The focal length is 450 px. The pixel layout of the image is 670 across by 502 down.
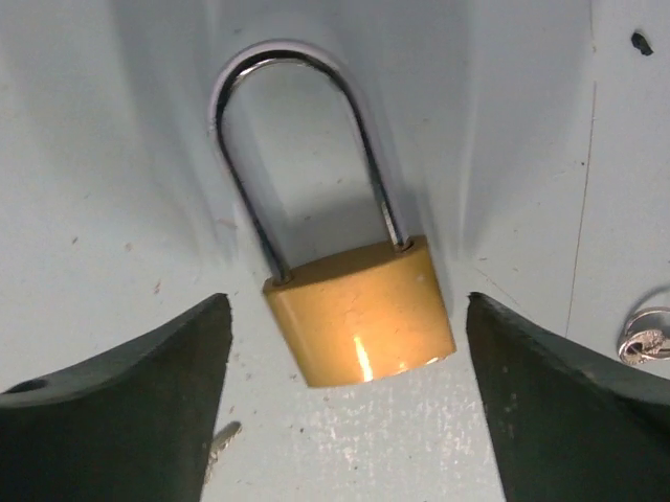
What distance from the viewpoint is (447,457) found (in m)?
0.20

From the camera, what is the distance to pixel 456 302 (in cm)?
16.4

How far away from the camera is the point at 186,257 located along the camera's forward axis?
0.521 ft

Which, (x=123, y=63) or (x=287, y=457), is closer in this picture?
(x=123, y=63)

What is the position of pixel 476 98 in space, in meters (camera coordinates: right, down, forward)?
(0.043, -0.046, 0.133)

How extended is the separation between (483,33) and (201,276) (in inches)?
4.71

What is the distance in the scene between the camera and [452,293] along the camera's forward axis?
0.16m

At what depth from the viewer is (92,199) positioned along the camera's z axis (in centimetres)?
15.0

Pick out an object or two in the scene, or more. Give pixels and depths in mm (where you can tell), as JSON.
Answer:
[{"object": "brass padlock", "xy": [361, 325], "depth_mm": 147}, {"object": "ring", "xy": [656, 339]}]

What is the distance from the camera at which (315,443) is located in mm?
198

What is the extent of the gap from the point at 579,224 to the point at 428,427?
0.10 metres

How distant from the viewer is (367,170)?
14.4cm

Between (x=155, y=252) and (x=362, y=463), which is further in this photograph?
(x=362, y=463)

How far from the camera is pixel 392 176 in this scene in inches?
5.68

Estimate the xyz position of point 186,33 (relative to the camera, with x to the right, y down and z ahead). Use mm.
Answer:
(-42, -61, 128)

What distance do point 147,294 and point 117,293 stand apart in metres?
0.01

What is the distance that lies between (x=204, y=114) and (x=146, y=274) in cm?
6.2

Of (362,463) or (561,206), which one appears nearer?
(561,206)
